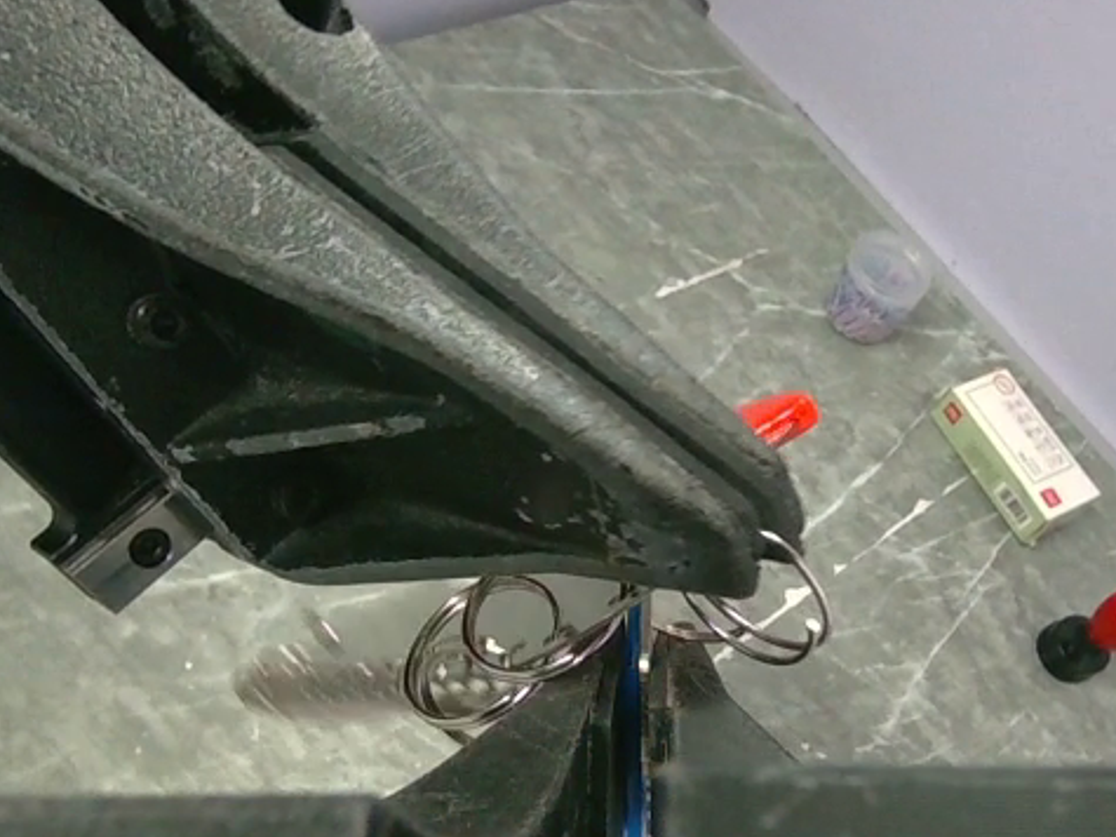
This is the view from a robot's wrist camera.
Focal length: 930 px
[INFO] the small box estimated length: 4 in.
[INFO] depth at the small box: 24 in.
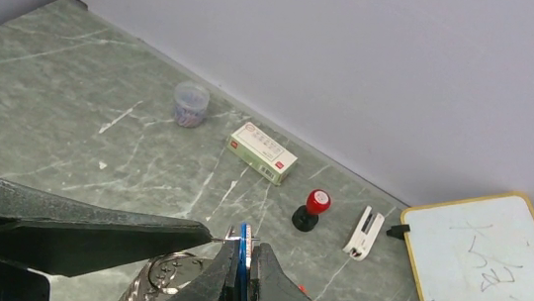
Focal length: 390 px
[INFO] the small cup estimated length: 3 in.
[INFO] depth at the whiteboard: 25 in.
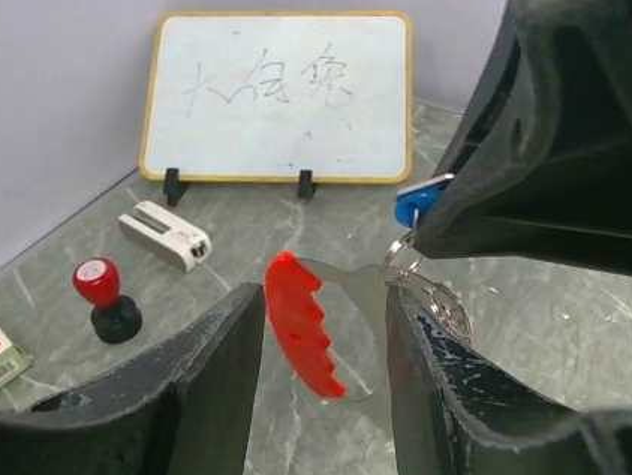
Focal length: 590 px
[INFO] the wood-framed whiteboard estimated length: 12 in.
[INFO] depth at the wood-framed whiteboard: 26 in.
